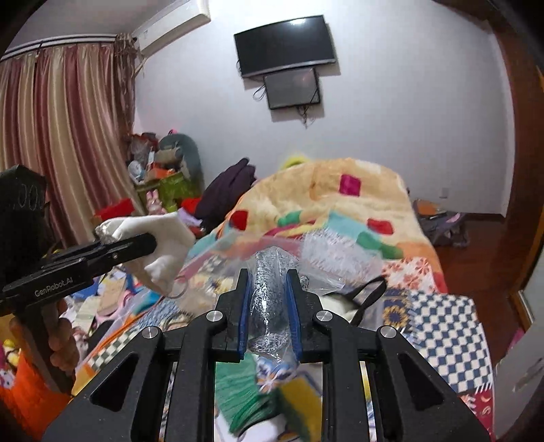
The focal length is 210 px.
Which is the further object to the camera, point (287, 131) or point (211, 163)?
point (211, 163)

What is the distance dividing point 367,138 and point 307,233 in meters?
1.286

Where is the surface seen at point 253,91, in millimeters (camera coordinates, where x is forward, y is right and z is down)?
(1423, -98, -1066)

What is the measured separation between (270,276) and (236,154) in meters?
1.768

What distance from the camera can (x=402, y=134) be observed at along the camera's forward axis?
4.004ft

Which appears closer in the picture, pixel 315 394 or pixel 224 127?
pixel 315 394

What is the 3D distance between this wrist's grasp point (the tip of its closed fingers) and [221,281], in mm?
217

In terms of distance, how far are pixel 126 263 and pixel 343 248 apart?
361mm

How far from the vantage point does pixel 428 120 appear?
1073mm

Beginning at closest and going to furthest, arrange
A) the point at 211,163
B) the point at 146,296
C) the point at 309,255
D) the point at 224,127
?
the point at 309,255
the point at 146,296
the point at 224,127
the point at 211,163

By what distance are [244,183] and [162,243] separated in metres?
0.894

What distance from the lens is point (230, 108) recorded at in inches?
60.86

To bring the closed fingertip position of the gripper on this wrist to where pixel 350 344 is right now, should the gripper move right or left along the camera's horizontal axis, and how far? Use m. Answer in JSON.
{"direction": "right", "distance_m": 0.028}

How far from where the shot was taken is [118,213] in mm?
1043

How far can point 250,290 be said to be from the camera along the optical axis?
10.2 cm

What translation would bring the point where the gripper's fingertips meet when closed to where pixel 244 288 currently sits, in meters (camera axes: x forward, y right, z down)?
(-0.034, -0.011, -0.007)

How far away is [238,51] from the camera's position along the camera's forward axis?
121.6 centimetres

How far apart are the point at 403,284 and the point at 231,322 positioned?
1.192 ft

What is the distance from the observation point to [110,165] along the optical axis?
1.454 m

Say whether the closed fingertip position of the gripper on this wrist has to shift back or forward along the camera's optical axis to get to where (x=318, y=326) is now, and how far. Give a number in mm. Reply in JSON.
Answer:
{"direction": "back", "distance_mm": 56}

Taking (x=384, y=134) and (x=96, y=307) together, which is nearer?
(x=96, y=307)

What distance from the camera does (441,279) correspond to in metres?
0.344

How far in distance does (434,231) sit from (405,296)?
4.026ft

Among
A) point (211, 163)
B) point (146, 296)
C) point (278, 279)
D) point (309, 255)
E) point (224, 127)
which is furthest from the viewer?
point (211, 163)

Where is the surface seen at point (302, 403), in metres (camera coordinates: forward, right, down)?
(0.133, 0.032, 0.155)

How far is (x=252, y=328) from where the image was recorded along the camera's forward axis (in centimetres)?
9.5

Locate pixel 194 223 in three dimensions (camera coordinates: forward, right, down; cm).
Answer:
(112.0, -39.3, -1.3)
